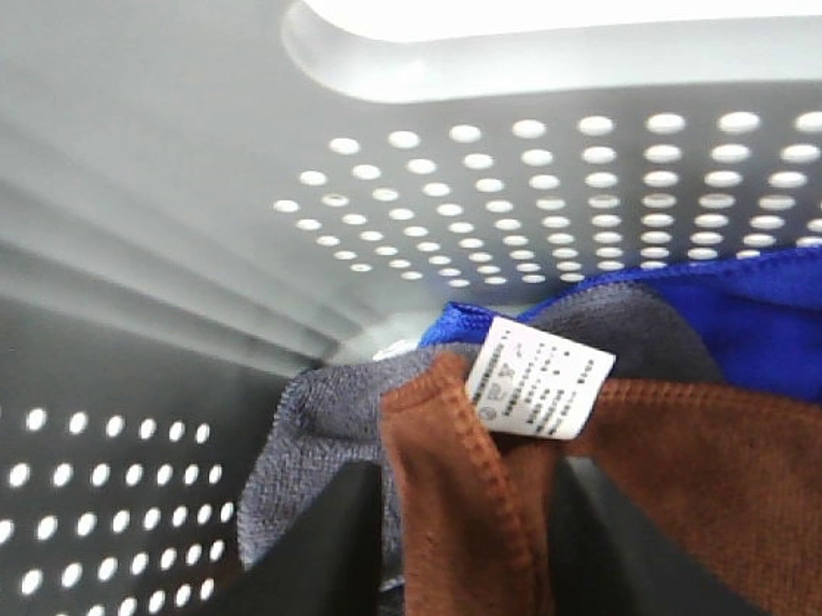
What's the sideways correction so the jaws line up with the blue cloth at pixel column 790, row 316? For the blue cloth at pixel column 790, row 316: 3.0 in right.
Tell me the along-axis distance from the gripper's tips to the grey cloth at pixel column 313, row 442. 2.2 in forward.
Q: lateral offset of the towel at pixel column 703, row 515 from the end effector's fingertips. 1.8 in right or so.
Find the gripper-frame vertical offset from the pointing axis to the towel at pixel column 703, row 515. About 0.4 in down.
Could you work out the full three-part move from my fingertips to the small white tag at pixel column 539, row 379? 0.6 in right, 0.3 in up and 1.3 in forward to get there.
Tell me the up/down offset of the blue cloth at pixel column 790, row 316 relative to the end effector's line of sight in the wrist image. About 0.5 in up.
